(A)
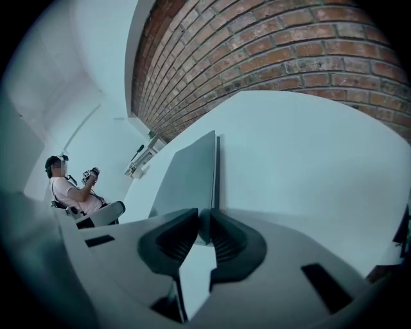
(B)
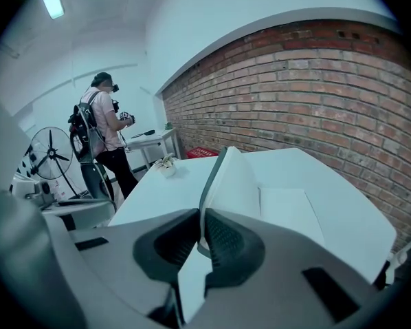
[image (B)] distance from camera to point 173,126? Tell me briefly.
174.9 cm, roughly.
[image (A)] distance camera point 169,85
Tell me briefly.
Depth: 61.4 cm.
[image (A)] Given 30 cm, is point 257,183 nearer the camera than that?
Yes.
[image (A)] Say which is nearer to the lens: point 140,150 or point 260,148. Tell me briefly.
That would be point 260,148.
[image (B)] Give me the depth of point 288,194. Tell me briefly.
I'd estimate 23.2 cm.
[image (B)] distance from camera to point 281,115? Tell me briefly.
The camera is 47.3 cm from point 281,115.
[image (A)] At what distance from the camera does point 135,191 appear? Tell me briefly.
It's 36.1 cm away.
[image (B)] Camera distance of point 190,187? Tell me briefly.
It's roughly 32.9 cm from the lens.
